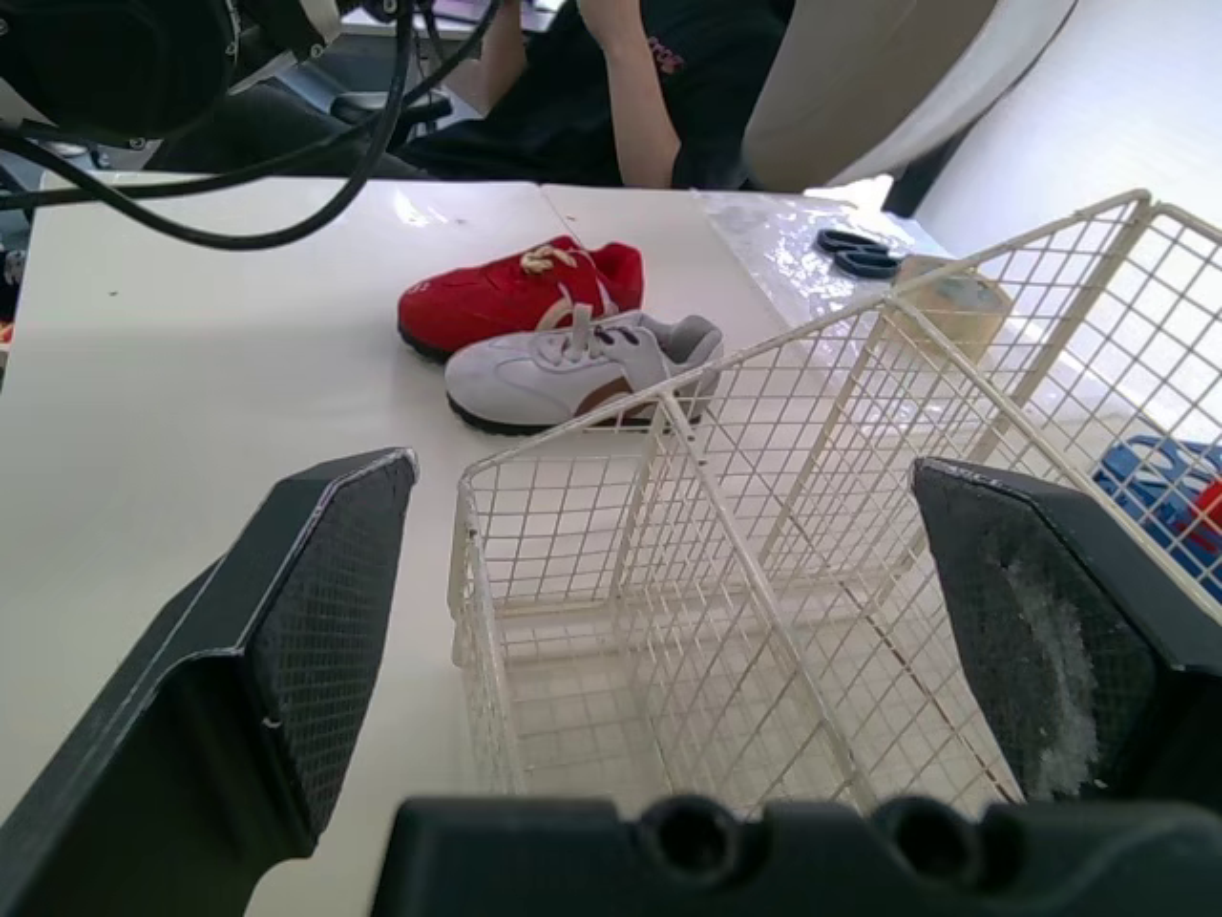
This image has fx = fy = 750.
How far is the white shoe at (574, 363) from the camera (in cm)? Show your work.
Physical span ≈ 15.0 cm
Opposite edges: (454, 407), (701, 317)
Span in pixels = √((701 - 454)² + (407 - 317)²) = 263 px
Depth = focal length · physical span / span in pixels = 750 · 15.0 / 263 = 42.8 cm
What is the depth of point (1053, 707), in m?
0.070
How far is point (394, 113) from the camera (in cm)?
30.8
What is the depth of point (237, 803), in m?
0.063
